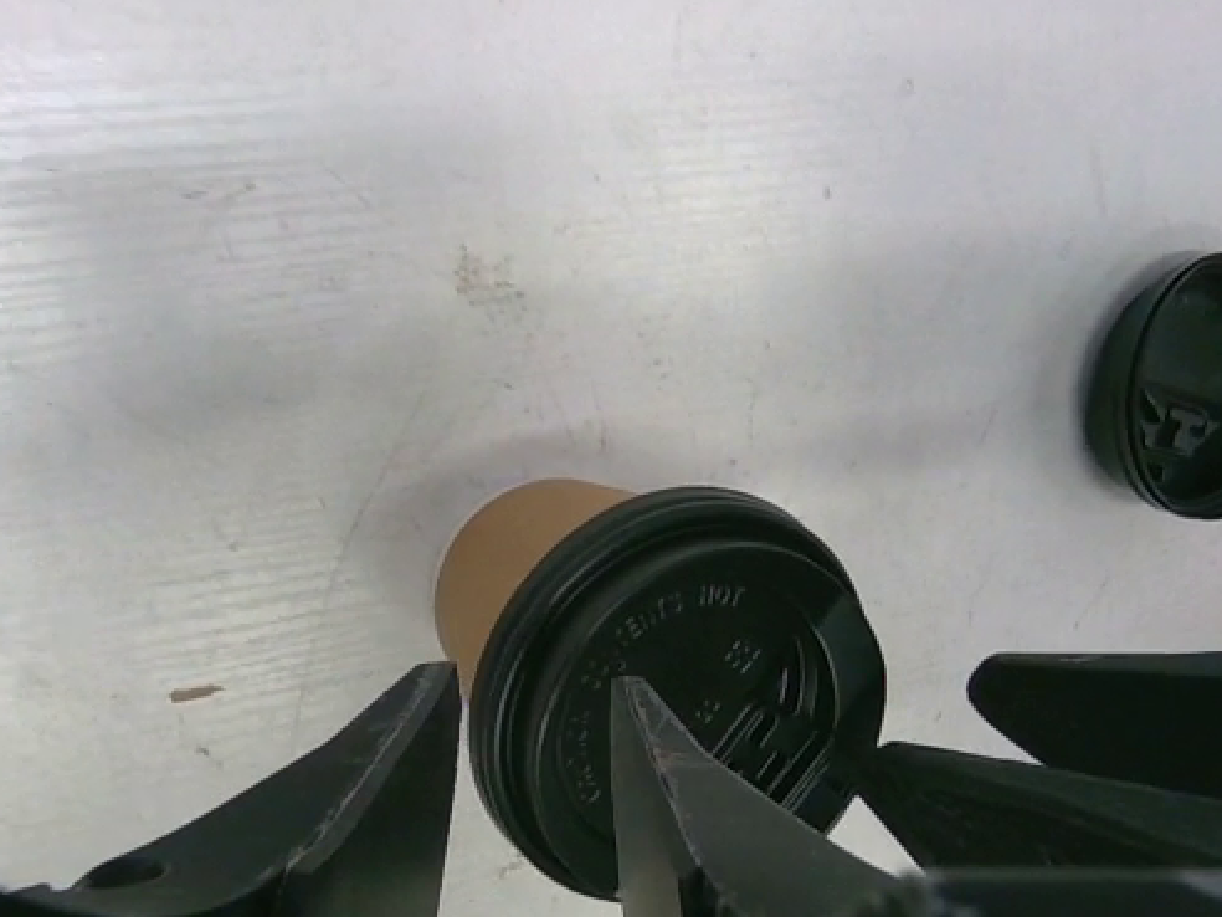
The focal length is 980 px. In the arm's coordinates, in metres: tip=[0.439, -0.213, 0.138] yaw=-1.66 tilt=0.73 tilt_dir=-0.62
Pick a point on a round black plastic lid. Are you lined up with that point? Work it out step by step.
Round black plastic lid: at (1200, 376)
Going straight down, the gripper lands at: (362, 529)
Error right in the image ~ 0.301 m
Error up in the image ~ 0.032 m
Image right, in the arm's axes = (cos(yaw), sin(yaw)) = (cos(-1.66), sin(-1.66)) = (-0.089, -0.996)
Image up, in the arm's axes = (-sin(yaw), cos(yaw)) = (0.996, -0.089)
Move = error right * image right + error up * image up = 0.301 * (-0.089, -0.996) + 0.032 * (0.996, -0.089) = (0.005, -0.303) m
Goal = tip + move = (0.439, -0.213) + (0.005, -0.303) = (0.444, -0.516) m
Length of the move = sqrt(0.005**2 + (-0.303)**2) = 0.303 m
Lined up (within 0.02 m)? 0.303 >= 0.02, so no
